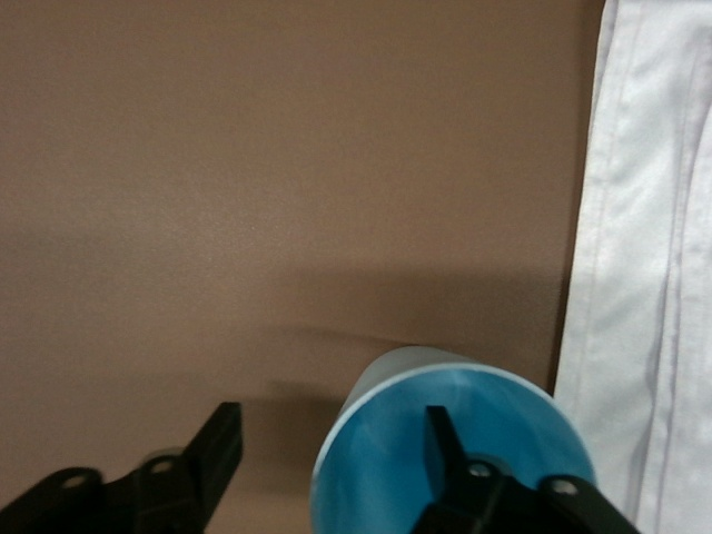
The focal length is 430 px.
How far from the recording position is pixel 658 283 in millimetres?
193

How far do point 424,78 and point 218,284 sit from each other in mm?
131

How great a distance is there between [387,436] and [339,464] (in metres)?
0.039

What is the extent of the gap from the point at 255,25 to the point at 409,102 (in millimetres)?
78

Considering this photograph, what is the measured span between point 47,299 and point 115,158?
71 mm

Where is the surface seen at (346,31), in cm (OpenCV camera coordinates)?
(-0.6, -10.8, 19.3)

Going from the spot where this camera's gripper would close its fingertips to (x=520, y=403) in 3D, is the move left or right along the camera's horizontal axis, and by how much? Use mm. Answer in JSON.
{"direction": "right", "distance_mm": 67}

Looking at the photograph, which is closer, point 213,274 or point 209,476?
point 209,476

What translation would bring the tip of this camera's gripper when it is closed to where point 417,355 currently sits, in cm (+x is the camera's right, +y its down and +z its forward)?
(3.2, -3.1, -0.5)

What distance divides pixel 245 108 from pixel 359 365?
0.126 m

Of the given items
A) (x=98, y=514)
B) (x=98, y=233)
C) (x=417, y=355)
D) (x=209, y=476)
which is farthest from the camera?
(x=98, y=233)

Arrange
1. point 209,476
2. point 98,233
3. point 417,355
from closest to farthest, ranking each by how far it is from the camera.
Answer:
point 209,476, point 417,355, point 98,233

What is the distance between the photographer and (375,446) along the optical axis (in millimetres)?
188

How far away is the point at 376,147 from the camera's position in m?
0.193

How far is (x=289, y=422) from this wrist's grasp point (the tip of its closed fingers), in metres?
0.037

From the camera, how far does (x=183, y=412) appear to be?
0.193 meters

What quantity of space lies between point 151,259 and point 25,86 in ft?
0.316

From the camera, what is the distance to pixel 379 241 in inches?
7.62

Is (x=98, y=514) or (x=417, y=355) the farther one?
(x=417, y=355)

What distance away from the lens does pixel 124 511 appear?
103 mm

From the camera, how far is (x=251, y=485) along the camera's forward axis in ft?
0.634

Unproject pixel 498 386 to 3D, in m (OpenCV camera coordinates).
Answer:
(0.054, 0.044, 0.167)

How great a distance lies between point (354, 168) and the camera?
0.635ft

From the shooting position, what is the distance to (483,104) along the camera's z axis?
0.194 m

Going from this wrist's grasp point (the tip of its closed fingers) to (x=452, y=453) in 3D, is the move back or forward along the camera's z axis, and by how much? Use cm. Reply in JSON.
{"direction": "back", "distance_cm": 4.1}

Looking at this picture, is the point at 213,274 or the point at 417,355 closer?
the point at 417,355

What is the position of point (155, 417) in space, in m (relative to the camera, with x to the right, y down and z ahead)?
(-0.092, 0.066, 0.193)
